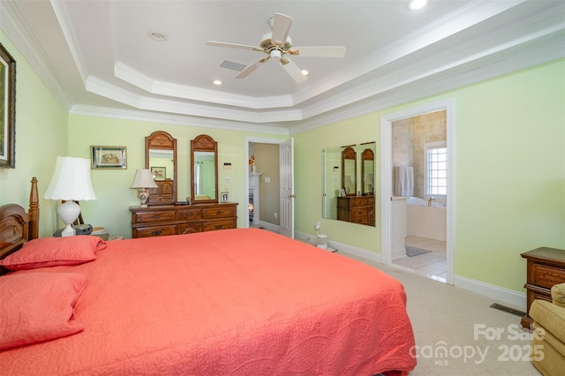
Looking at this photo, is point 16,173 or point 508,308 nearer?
point 16,173

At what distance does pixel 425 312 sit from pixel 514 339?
64cm

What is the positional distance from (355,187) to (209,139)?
9.13ft

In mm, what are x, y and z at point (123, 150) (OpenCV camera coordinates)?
(-2565, -604, 4348)

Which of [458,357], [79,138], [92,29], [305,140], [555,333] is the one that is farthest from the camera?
[305,140]

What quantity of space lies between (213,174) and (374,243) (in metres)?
3.11

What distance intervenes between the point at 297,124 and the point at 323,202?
5.69 ft

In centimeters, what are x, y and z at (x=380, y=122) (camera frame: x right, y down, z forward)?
(146, -97, 400)

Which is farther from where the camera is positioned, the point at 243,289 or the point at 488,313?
the point at 488,313

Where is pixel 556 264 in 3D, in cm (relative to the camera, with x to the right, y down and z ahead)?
(211, 59, 208)

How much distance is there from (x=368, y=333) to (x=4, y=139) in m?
2.57

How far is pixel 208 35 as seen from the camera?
2777mm

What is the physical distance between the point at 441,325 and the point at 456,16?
2.72 m

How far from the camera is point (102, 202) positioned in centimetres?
425

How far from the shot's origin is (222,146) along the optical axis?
527cm

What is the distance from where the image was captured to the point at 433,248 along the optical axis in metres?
4.96

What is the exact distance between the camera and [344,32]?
272 centimetres

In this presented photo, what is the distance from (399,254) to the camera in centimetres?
432

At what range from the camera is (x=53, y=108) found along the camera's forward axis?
10.2 feet

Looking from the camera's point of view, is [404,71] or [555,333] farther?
[404,71]

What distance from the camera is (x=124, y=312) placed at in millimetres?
1132

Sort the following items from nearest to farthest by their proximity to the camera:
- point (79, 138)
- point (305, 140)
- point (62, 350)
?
point (62, 350), point (79, 138), point (305, 140)

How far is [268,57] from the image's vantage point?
2.38 meters
